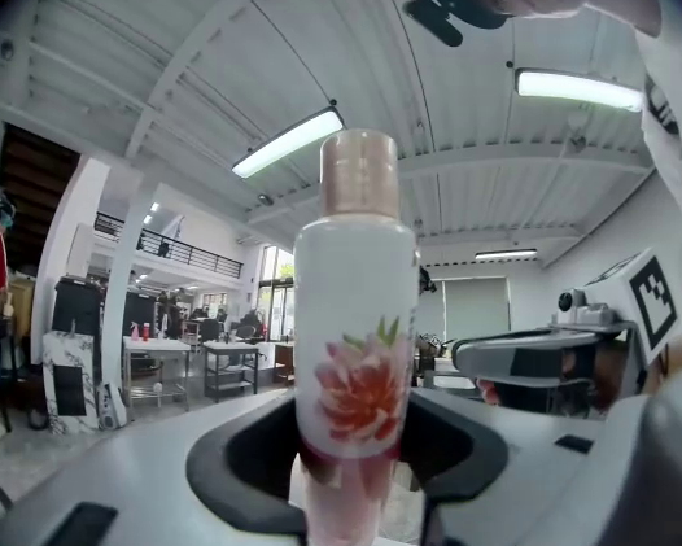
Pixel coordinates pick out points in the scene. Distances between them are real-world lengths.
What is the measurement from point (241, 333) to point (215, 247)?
4311 millimetres

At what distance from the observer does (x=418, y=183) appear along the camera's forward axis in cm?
229.2

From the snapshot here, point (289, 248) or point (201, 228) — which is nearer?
point (289, 248)

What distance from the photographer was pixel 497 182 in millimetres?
1973

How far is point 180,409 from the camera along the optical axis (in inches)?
65.30

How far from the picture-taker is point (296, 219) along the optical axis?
3.372m

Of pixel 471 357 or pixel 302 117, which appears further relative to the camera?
pixel 302 117

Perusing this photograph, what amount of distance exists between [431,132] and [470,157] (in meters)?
0.448

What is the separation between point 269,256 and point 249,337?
284.0 cm

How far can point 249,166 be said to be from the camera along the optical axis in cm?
174.3

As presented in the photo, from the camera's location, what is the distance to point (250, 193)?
2.694 meters

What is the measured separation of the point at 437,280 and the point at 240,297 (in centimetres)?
592.3

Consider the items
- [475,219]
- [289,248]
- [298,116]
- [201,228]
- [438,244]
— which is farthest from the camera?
[201,228]

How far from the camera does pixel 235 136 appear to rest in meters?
1.741

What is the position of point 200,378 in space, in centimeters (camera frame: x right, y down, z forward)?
(-212.2, 151.0, 231.6)

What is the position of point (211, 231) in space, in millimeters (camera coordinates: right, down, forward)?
(-4775, -1622, 6578)

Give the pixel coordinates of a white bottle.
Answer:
[349,362]

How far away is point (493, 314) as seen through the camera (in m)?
4.191
